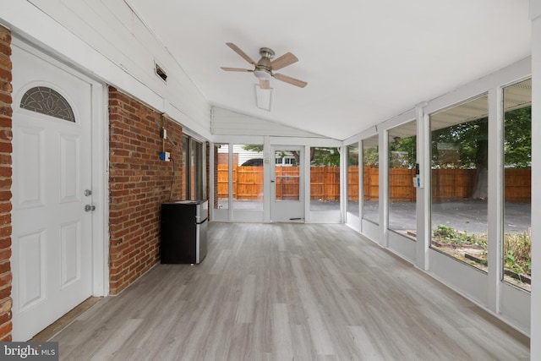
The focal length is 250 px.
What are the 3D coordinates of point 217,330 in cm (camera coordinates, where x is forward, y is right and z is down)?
(198, -42, 119)

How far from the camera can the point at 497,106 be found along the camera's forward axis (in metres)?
2.28

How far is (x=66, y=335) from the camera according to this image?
1.90 m

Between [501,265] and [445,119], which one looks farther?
[445,119]

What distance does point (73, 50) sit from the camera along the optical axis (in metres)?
1.97

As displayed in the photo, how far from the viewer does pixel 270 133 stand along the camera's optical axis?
6648mm

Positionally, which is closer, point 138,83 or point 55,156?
point 55,156

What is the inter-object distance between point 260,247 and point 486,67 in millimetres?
3681

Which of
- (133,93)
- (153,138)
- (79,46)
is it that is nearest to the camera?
(79,46)

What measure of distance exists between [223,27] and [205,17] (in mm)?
202

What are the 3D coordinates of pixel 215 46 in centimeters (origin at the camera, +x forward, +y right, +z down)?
(327, -71, -174)

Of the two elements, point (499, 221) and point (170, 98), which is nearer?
point (499, 221)

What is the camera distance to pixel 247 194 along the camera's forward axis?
6707mm

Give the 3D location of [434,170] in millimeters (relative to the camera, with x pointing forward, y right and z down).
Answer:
(3244, 2116, -131)

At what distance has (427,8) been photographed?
180 cm

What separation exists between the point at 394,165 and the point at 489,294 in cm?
228

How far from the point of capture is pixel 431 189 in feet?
10.7

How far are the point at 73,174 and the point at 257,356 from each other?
2.17 metres

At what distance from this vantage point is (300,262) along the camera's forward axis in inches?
142

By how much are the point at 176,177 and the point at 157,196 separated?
2.48 ft

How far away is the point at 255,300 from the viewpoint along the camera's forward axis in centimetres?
247

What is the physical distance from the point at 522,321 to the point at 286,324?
6.23 ft

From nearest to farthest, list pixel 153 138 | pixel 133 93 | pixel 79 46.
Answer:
pixel 79 46
pixel 133 93
pixel 153 138
